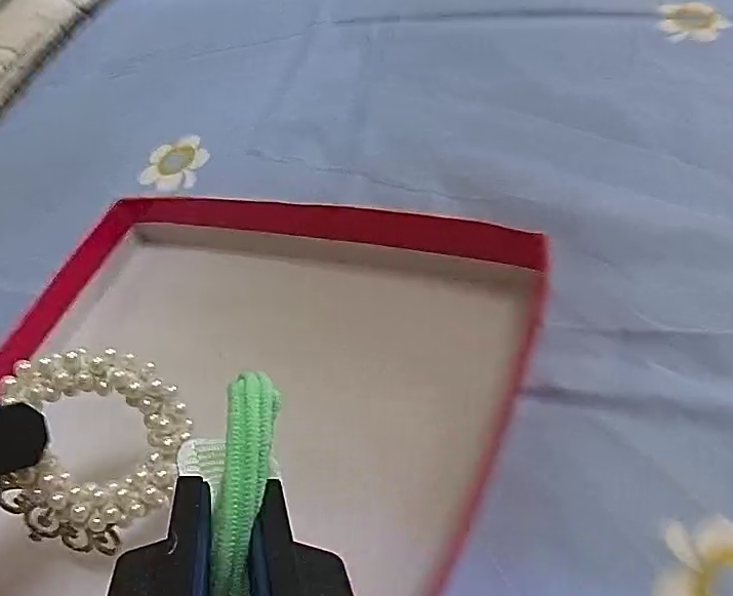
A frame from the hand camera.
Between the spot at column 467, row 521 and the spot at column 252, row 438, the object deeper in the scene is the spot at column 467, row 521.
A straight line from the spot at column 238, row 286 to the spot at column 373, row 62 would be 172 mm long.
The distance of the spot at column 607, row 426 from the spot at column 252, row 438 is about 123 mm.
